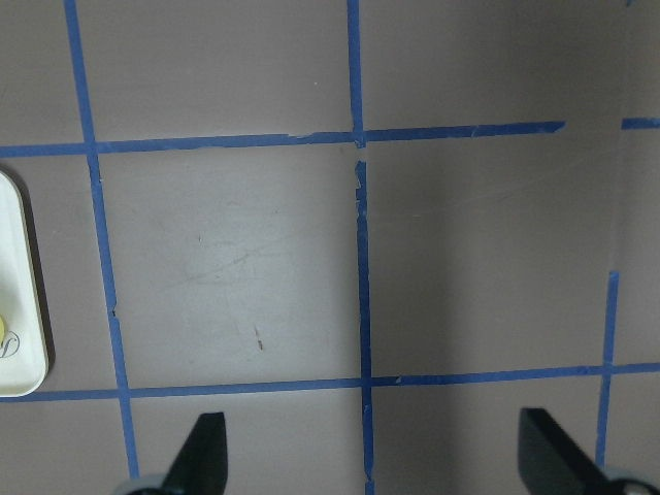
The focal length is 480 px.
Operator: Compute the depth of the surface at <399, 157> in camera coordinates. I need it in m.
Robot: 0.434 meters
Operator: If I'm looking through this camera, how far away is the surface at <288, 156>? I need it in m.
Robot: 0.432 meters
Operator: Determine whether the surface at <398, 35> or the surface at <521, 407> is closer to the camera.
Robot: The surface at <398, 35>
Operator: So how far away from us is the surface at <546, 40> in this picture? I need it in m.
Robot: 0.415 meters
